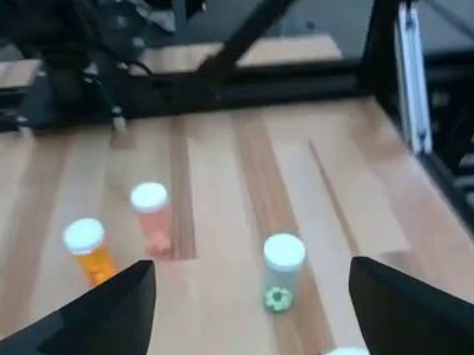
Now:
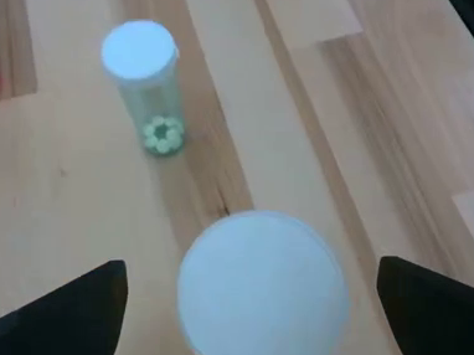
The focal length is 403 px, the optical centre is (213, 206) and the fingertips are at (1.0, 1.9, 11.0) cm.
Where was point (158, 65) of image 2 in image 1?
[296, 260]
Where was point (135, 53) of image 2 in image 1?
[284, 252]
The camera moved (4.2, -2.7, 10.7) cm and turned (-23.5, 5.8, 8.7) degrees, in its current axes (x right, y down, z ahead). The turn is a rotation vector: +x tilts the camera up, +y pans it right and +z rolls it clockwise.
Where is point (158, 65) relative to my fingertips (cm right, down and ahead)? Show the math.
Match in image 1: (296, 260)
Lens distortion: small
Corrected for the turn = (296, 260) rotated by (23.5, -5.8, -8.7) degrees = (250, 82)
Disparity in x = 250 - 158 = 92 px
Pixels from centre = 250 - 213 = 37 px
Depth = (focal length · move right - pixels from centre · move ahead) / disparity = (403 · 4.2 - 37 · 10.7) / 92 = (1692.6 - 395.9) / 92 = 1296.7 / 92 = 14.1 cm
Right of the camera = (x - centre x) · depth / focal length = (158 - 213) · 14.1 / 403 = -1.9 cm
Down from the camera = (y - centre y) · depth / focal length = (65 - 206) · 14.1 / 403 = -4.9 cm
Offset = (right, down, depth) - fingertips = (-1.9, -4.9, 14.1) - (1.0, 1.9, 11.0) = (-2.9, -6.8, 3.1) cm
Would the fingertips close on that exact spot? no
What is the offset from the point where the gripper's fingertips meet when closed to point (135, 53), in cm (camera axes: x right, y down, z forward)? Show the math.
Match in image 1: (284, 252)
Lens distortion: small
Corrected for the turn = (284, 252) rotated by (23.5, -5.8, -8.7) degrees = (238, 75)
Disparity in x = 238 - 135 = 103 px
Pixels from centre = 238 - 213 = 25 px
Depth = (focal length · move right - pixels from centre · move ahead) / disparity = (403 · 4.2 - 25 · 10.7) / 103 = (1692.6 - 267.5) / 103 = 1425.1 / 103 = 13.8 cm
Right of the camera = (x - centre x) · depth / focal length = (135 - 213) · 13.8 / 403 = -2.7 cm
Down from the camera = (y - centre y) · depth / focal length = (53 - 206) · 13.8 / 403 = -5.2 cm
Offset = (right, down, depth) - fingertips = (-2.7, -5.2, 13.8) - (1.0, 1.9, 11.0) = (-3.7, -7.1, 2.8) cm
Would the fingertips close on that exact spot? no
